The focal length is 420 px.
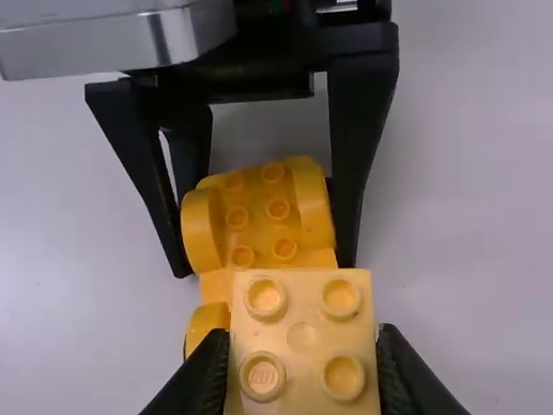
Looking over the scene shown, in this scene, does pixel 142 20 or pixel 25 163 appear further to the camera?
pixel 25 163

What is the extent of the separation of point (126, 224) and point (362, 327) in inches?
5.62

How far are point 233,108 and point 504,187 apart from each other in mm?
134

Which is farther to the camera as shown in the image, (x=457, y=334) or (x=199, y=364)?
(x=457, y=334)

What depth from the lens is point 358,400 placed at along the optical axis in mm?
83

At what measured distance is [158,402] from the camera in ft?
0.211

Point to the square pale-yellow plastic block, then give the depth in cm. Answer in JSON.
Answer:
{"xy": [304, 413], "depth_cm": 8.3}

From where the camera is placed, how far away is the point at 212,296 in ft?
0.491

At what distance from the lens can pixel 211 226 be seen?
5.98 inches

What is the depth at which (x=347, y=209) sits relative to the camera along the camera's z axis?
14.3 cm

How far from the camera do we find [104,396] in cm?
16.8

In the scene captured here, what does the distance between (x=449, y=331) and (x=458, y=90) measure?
0.370 feet

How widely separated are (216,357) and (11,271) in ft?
0.546

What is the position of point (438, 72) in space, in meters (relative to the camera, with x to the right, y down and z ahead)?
(0.080, -0.067, 0.201)

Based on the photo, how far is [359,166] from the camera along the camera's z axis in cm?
13.3

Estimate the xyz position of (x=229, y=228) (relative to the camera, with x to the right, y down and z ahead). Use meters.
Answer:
(-0.018, 0.008, 0.160)

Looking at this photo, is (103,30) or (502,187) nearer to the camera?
(103,30)

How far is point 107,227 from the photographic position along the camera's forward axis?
0.663ft
